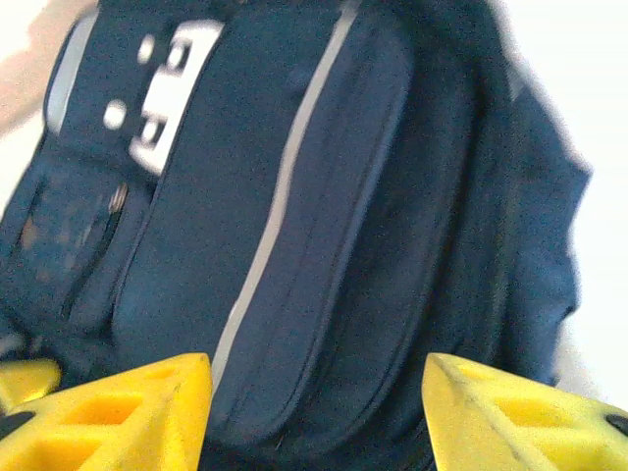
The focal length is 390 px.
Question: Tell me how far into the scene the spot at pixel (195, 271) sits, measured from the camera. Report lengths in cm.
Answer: 25.3

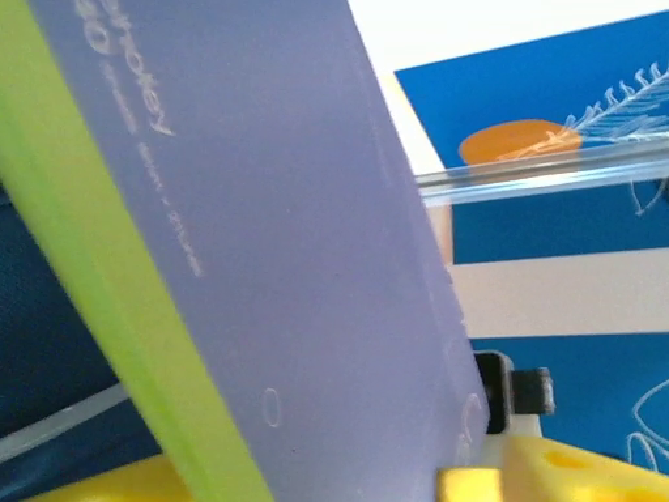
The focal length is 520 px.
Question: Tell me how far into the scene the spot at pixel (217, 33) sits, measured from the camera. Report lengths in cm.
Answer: 8.9

